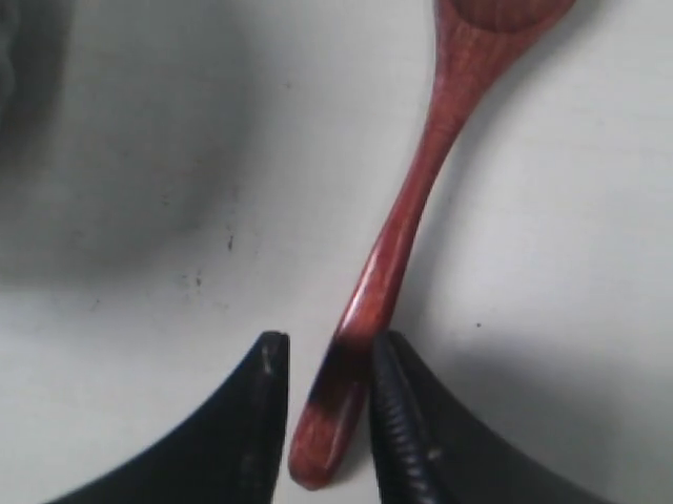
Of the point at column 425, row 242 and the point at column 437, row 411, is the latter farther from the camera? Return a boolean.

false

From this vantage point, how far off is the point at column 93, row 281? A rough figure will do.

around 15 centimetres

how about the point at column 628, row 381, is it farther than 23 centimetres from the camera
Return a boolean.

false

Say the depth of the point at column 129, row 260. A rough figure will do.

around 15 centimetres

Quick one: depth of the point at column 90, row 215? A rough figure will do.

around 15 centimetres

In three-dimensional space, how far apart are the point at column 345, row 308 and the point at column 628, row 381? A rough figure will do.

around 8 centimetres

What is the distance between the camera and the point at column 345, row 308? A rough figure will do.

around 14 centimetres

